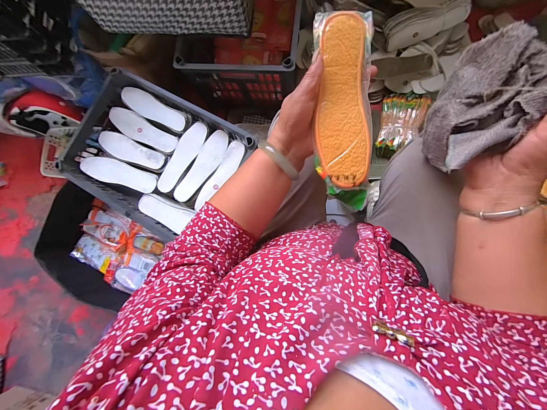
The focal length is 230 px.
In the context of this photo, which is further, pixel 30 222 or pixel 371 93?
pixel 30 222

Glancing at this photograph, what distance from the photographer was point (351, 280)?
0.730 feet

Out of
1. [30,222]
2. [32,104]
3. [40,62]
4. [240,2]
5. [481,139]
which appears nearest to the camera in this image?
[481,139]

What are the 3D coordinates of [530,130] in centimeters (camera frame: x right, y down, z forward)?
(25.6, -7.4, 23.0)

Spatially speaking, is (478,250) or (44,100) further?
(44,100)

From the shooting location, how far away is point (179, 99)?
0.625 meters

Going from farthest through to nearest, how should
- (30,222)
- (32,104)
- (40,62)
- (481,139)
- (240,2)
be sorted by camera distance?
(30,222) → (32,104) → (40,62) → (240,2) → (481,139)

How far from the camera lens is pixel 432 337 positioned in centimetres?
17.4

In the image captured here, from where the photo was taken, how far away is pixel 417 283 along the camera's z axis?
28.7 centimetres

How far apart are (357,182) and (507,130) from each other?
0.152m

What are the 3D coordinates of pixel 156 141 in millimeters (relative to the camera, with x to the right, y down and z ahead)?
(-351, -190, 691)

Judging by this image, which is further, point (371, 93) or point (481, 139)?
point (371, 93)

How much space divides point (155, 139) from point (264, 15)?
1.962 ft

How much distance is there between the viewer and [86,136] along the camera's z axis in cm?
69.9

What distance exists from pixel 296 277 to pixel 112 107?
0.779m

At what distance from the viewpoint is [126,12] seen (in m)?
0.569

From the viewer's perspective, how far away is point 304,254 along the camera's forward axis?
24.8 cm

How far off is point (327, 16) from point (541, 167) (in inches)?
10.89

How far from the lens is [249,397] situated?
0.137 m

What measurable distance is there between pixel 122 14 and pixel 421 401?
875mm

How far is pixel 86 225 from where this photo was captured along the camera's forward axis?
874 mm

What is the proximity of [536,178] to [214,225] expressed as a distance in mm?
351

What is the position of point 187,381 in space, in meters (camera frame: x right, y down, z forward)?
(-0.052, 0.107, 0.140)
